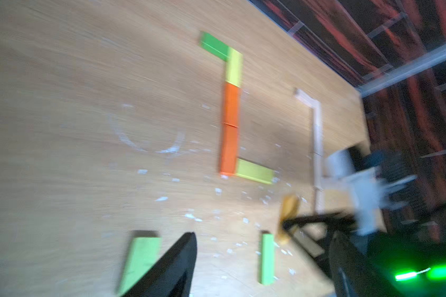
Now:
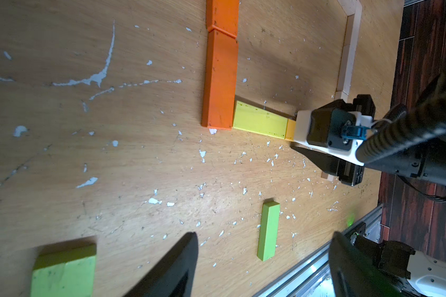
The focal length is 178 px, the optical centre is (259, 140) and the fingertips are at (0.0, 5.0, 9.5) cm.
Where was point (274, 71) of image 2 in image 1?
[263, 143]
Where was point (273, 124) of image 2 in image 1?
[263, 173]
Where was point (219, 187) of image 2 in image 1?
[228, 214]
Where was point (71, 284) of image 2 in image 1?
[148, 252]
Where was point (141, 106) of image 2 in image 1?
[188, 162]
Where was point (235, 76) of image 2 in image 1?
[237, 146]
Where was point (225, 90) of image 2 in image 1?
[231, 153]
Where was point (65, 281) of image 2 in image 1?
[146, 249]
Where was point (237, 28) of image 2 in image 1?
[238, 123]
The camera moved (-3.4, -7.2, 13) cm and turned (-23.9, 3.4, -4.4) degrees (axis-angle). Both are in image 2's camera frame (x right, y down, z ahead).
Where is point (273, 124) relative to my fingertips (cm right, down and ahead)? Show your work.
In image 1: (263, 173)
Lens distortion: small, but non-square pixels can throw off triangulation
Estimated depth ≈ 24.2 cm
Right of the camera ≈ 2.0 cm
Down from the camera ≈ -2.0 cm
Offset = (right, down, depth) - fingertips = (2.0, -2.0, 24.2) - (0.0, 5.0, 9.5) = (2.0, -7.0, 14.7) cm
Between the fingers? no
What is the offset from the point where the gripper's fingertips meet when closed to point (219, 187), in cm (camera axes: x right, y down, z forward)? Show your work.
In image 1: (228, 214)
Lens distortion: small, but non-square pixels can throw off triangulation
Estimated depth ≈ 20.9 cm
Right of the camera ≈ -4.7 cm
Down from the camera ≈ 5.1 cm
Offset = (right, down, depth) - fingertips = (-4.7, 5.1, 20.9) - (0.0, 5.0, 9.5) = (-4.7, 0.1, 11.4) cm
Between the fingers? no
